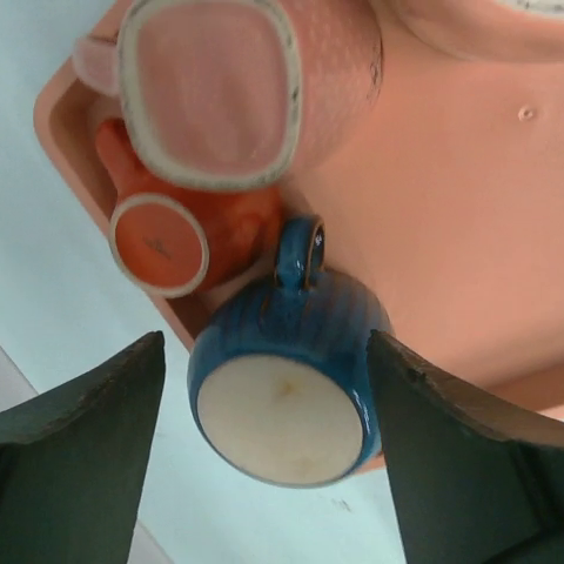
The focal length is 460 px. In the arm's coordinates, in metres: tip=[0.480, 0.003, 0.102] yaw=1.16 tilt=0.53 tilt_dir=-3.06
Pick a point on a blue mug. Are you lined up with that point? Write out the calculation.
Blue mug: pixel (282, 405)
Spot straight below the gripper: (273, 327)
Error right in the image ≈ 0.004 m
Error up in the image ≈ -0.028 m
Image right, in the arm's axes = (cos(yaw), sin(yaw)) = (cos(1.16), sin(1.16)) = (0.399, 0.917)
Image up, in the arm's axes = (-sin(yaw), cos(yaw)) = (-0.917, 0.399)
Move = error right × image right + error up × image up = 0.004 × (0.399, 0.917) + (-0.028) × (-0.917, 0.399) = (0.027, -0.008) m
Target = tip + move = (0.480, 0.003) + (0.027, -0.008) = (0.507, -0.005) m
Length of the move = √(0.027² + (-0.008)²) = 0.028 m
Lined up (within 0.02 m)? 0.028 ≥ 0.02, so no
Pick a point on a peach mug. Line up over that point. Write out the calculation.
Peach mug: pixel (180, 241)
Spot straight below the gripper: (273, 327)
Error right in the image ≈ -0.034 m
Error up in the image ≈ 0.027 m
Image right, in the arm's axes = (cos(yaw), sin(yaw)) = (cos(1.16), sin(1.16)) = (0.399, 0.917)
Image up, in the arm's axes = (-sin(yaw), cos(yaw)) = (-0.917, 0.399)
Move = error right × image right + error up × image up = -0.034 × (0.399, 0.917) + 0.027 × (-0.917, 0.399) = (-0.038, -0.020) m
Target = tip + move = (0.480, 0.003) + (-0.038, -0.020) = (0.442, -0.017) m
Length of the move = √((-0.038)² + (-0.020)²) = 0.043 m
Lined up before moving (within 0.02 m)? 0.043 ≥ 0.02, so no
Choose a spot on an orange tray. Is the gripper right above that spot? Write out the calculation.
Orange tray: pixel (483, 202)
Spot straight below the gripper: (273, 327)
Error right in the image ≈ 0.068 m
Error up in the image ≈ 0.033 m
Image right, in the arm's axes = (cos(yaw), sin(yaw)) = (cos(1.16), sin(1.16)) = (0.399, 0.917)
Image up, in the arm's axes = (-sin(yaw), cos(yaw)) = (-0.917, 0.399)
Move = error right × image right + error up × image up = 0.068 × (0.399, 0.917) + 0.033 × (-0.917, 0.399) = (-0.003, 0.076) m
Target = tip + move = (0.480, 0.003) + (-0.003, 0.076) = (0.477, 0.079) m
Length of the move = √((-0.003)² + 0.076²) = 0.076 m
Lined up (within 0.02 m)? 0.076 ≥ 0.02, so no
